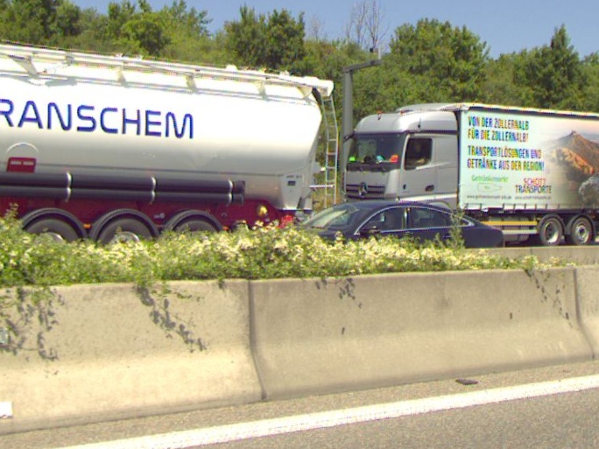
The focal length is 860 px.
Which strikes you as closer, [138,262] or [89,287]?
[89,287]

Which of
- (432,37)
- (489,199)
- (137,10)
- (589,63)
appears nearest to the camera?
(489,199)

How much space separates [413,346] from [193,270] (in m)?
1.99

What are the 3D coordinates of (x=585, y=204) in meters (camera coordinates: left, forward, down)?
(-8.65, 26.76, -0.60)

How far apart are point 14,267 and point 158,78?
962 cm

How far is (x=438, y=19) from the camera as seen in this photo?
55690 millimetres

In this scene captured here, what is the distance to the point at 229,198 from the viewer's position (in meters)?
16.2

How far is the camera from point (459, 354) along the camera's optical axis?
7.28m

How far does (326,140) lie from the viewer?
16.7m

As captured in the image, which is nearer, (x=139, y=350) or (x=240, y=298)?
(x=139, y=350)

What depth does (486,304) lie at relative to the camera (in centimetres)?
758

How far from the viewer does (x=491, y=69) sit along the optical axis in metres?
67.0

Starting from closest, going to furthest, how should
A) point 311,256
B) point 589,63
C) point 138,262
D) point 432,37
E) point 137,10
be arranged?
point 138,262, point 311,256, point 137,10, point 432,37, point 589,63

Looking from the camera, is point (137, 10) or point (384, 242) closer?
point (384, 242)

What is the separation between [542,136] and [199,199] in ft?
43.4

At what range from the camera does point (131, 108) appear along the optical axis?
570 inches

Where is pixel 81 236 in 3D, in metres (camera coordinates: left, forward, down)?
(1.78, 6.92, 0.10)

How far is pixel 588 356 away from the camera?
7.73 metres

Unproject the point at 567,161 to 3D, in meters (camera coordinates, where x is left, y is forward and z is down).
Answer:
(-7.97, 26.14, -1.83)

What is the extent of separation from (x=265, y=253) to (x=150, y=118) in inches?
335

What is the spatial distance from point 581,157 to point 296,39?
86.3 ft

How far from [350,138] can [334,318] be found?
1081 centimetres

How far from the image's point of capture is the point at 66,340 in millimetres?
5543
